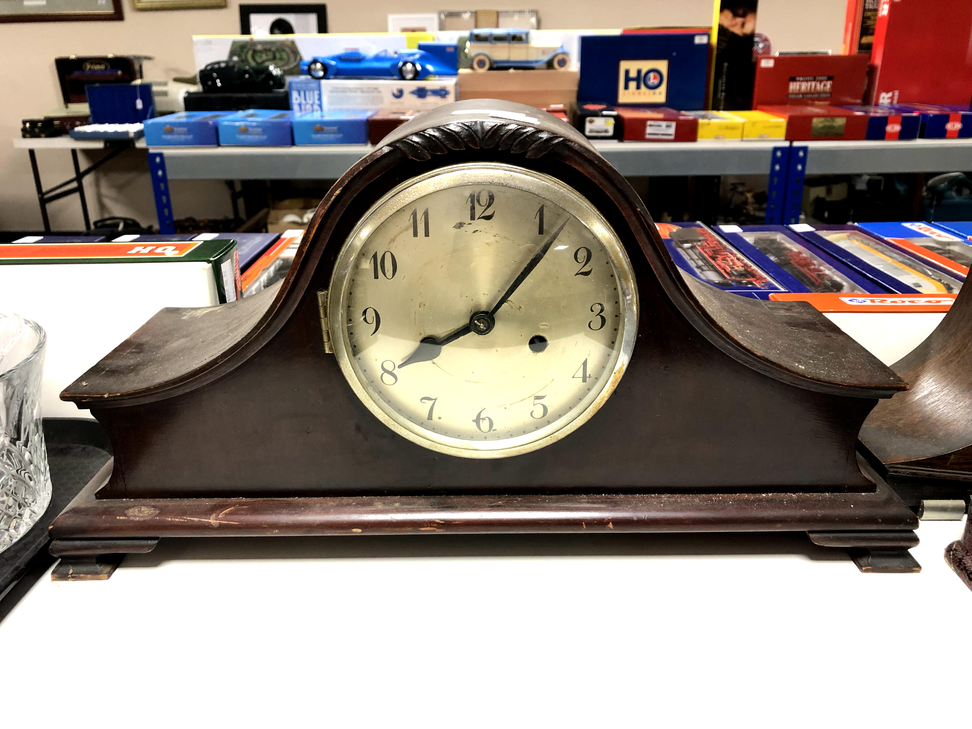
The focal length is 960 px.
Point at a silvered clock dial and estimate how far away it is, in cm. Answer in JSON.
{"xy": [483, 309], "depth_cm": 50.3}
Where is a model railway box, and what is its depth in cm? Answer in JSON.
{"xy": [878, 259], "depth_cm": 79.0}
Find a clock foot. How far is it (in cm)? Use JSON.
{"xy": [874, 549], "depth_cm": 52.3}
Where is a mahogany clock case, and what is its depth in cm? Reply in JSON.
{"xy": [636, 449], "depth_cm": 52.9}
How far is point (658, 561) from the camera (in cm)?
52.7
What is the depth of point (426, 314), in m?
0.50
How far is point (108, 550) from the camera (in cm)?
51.9
